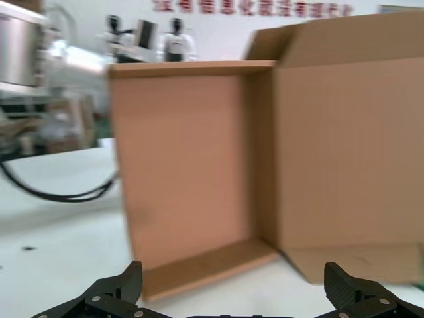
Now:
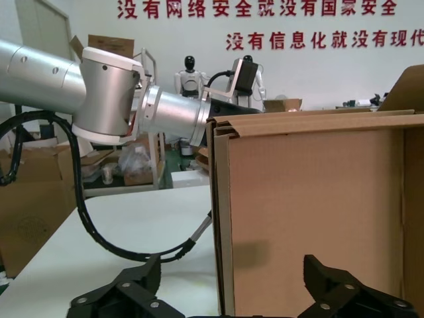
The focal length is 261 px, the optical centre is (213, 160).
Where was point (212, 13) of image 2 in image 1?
out of view
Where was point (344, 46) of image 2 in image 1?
[271, 14]
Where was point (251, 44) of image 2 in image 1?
[180, 6]
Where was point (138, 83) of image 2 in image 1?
[44, 37]
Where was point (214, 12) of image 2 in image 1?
out of view
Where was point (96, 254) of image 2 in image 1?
[19, 203]
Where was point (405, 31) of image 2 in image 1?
[321, 4]
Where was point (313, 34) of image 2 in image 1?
[241, 0]
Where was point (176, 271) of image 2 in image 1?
[98, 208]
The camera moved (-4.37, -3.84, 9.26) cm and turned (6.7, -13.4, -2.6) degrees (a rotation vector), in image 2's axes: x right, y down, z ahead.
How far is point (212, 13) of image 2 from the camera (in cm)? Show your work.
In image 1: out of view, so can't triangulate
Estimated depth ≈ 365.1 cm
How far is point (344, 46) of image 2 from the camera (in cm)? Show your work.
In image 1: (271, 14)
Lens distortion: small
With the camera's turn undone = (271, 14) rotated by (-6.7, 13.4, 2.6) degrees = (341, 46)
Disparity in x = 341 - 344 = -3 px, too small to triangulate
Estimated depth ≈ 423.1 cm
